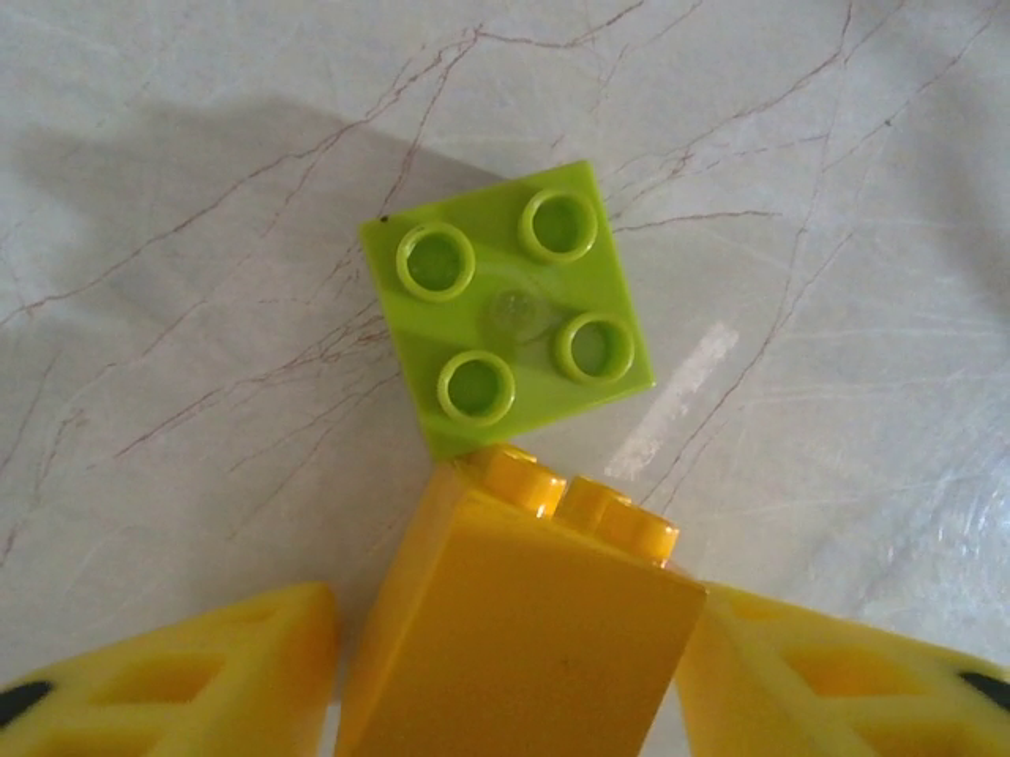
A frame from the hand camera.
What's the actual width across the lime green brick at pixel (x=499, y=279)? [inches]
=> 1.2 inches
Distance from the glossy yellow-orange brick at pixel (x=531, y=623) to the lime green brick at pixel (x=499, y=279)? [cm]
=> 4.1 centimeters
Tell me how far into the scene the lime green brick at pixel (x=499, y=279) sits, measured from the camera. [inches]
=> 3.0 inches
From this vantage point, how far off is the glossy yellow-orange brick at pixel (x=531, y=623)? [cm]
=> 6.8 centimeters
